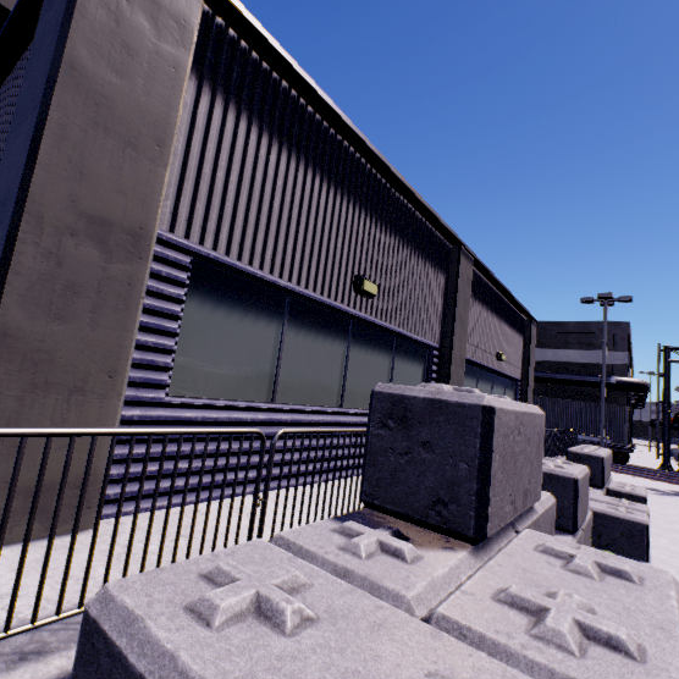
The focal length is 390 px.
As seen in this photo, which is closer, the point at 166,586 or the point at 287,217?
the point at 166,586

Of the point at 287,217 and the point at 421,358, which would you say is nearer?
the point at 287,217

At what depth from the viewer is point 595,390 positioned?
107 ft

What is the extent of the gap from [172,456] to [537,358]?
121 feet

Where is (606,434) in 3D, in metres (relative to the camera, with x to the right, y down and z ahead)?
(18.19, 6.43, 27.85)

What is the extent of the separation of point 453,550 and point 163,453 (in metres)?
1.88

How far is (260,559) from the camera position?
6.58ft

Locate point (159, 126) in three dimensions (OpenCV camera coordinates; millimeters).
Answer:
(-1571, -1857, 3280)

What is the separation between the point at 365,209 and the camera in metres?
6.32

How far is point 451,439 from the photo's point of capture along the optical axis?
9.23ft

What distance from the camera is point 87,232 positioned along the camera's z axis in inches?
113

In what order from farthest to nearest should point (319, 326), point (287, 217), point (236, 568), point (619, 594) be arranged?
1. point (319, 326)
2. point (287, 217)
3. point (619, 594)
4. point (236, 568)

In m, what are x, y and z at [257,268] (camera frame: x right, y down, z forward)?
(-0.97, -0.84, 4.50)

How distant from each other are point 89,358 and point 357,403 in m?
4.31

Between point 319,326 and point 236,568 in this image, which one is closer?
point 236,568

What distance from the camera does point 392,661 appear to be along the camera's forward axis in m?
1.41

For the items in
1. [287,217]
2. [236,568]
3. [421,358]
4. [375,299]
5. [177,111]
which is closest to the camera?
[236,568]

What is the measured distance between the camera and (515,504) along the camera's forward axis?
327 centimetres

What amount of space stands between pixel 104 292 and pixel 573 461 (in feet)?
45.1

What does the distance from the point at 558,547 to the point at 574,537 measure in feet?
17.0

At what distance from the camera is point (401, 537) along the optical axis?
8.48ft

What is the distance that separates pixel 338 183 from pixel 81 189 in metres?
3.68

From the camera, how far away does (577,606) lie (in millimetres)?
1943
